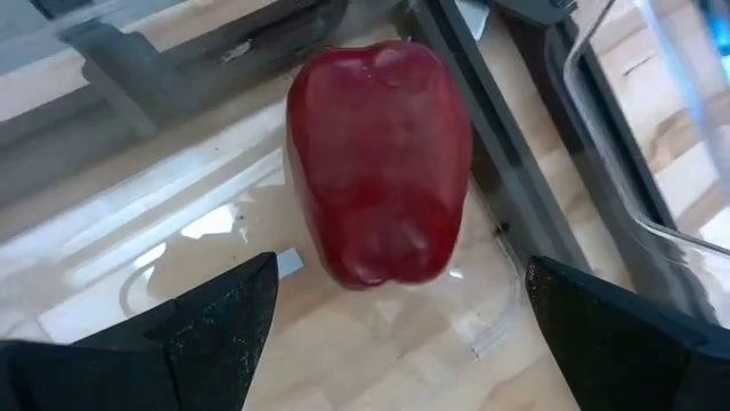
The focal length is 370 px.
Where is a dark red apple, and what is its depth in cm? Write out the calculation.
Position in the image: (379, 119)
Edges: (369, 45), (393, 279)
Size in pixels = √((393 - 369)² + (279 - 45)²) = 235 px
Real size ≈ 7.6 cm
Distance from the camera = focal length × real size / size in pixels = 370 × 7.6 / 235 = 12.0 cm
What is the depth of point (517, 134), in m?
0.168
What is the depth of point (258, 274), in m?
0.089
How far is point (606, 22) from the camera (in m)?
0.182
